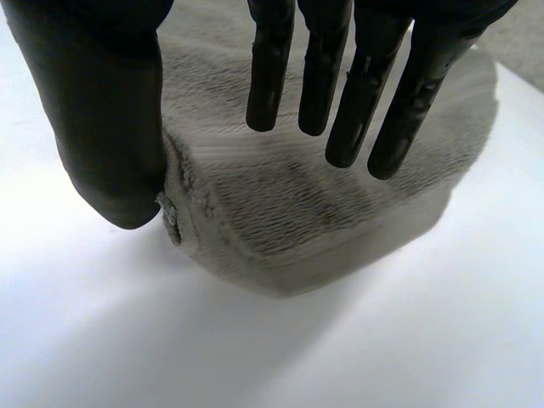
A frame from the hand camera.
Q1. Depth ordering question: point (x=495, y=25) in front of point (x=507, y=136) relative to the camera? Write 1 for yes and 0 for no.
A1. 0

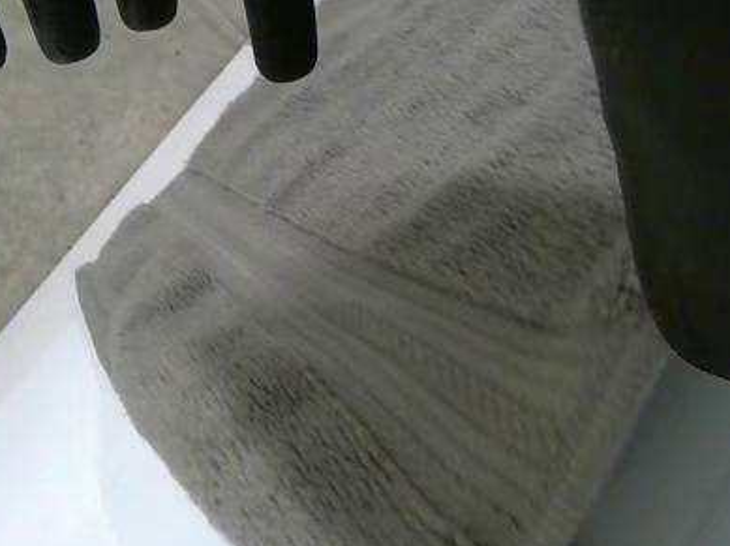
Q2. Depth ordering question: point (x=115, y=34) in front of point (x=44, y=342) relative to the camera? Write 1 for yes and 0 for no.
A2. 0

